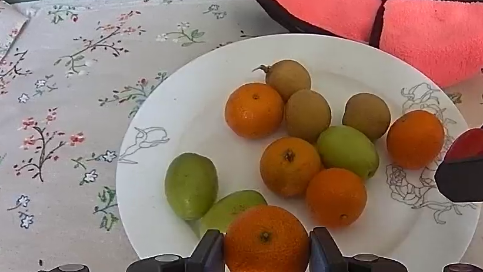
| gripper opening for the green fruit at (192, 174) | 27 mm |
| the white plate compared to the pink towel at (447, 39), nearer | The white plate |
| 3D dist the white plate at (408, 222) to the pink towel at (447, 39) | 140 mm |
